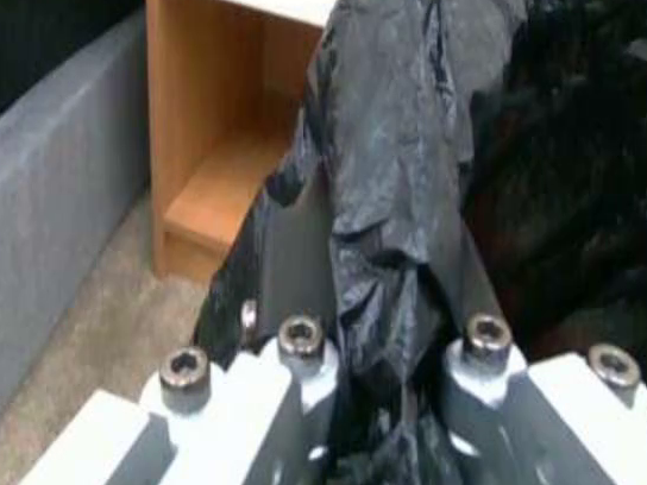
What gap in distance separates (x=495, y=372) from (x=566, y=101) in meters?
0.12

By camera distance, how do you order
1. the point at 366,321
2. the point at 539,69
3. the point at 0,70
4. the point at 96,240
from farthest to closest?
the point at 96,240, the point at 0,70, the point at 539,69, the point at 366,321

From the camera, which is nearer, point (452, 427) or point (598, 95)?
point (452, 427)

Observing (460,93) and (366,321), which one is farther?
(460,93)

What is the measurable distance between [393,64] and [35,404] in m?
0.55

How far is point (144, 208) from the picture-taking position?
2.497ft

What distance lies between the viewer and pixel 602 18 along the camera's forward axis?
17.5 cm

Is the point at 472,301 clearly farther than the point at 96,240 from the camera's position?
No

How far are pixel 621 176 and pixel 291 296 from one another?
159 mm

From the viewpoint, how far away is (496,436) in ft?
0.31

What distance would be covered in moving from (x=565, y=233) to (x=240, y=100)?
0.65m

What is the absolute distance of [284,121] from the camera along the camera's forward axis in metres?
0.84

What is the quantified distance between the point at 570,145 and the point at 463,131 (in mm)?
105

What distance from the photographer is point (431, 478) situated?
0.09 meters

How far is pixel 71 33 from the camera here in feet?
1.94

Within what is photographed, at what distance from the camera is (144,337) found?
63.4 cm

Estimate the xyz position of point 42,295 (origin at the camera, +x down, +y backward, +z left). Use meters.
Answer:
(0.040, -0.574, 0.282)

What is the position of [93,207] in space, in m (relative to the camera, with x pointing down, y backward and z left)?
(-0.030, -0.645, 0.260)

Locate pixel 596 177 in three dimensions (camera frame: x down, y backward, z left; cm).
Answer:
(-1.8, -21.2, -9.9)

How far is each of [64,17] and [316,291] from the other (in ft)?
1.86

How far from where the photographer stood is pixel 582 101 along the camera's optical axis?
192 mm

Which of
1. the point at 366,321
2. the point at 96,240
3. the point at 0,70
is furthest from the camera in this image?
the point at 96,240

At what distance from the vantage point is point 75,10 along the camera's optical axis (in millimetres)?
587
